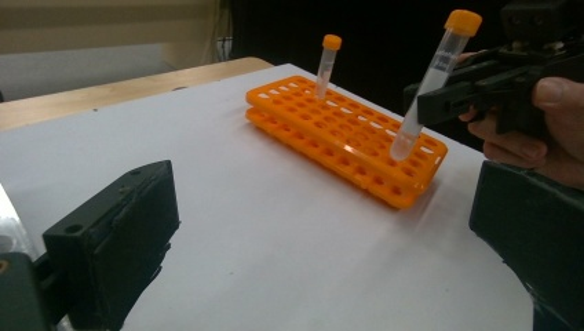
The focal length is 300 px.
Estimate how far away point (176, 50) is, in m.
1.999
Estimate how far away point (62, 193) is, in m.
0.262
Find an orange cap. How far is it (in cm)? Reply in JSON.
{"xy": [464, 21], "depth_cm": 20.5}
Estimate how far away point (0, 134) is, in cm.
30.5
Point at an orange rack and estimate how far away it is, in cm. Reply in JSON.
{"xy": [331, 127], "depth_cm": 35.5}
